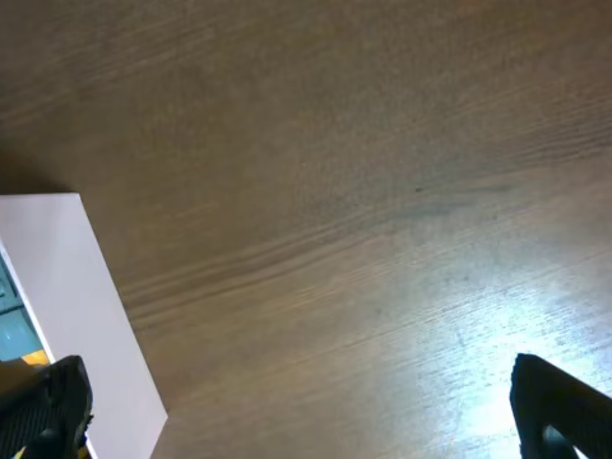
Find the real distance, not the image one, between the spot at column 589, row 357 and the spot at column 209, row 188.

13.2 inches.

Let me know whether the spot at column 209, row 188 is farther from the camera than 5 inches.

Yes.

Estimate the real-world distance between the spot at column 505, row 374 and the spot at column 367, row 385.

4.5 inches.

